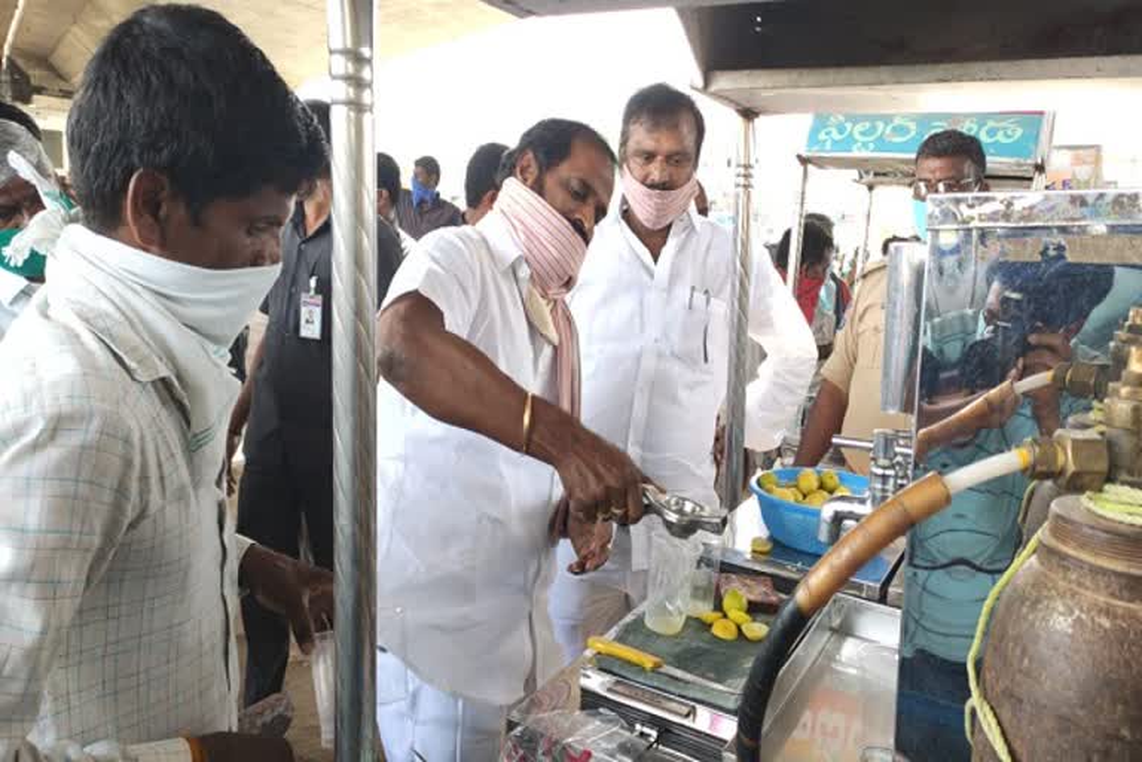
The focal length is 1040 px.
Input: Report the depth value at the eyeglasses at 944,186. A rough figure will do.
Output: 213 cm
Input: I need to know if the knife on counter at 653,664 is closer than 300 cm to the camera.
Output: Yep
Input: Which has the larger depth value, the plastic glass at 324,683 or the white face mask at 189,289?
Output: The plastic glass
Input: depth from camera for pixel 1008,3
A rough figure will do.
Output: 150 cm
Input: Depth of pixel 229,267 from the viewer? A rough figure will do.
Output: 98 cm
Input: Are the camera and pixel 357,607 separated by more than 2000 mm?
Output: Nope
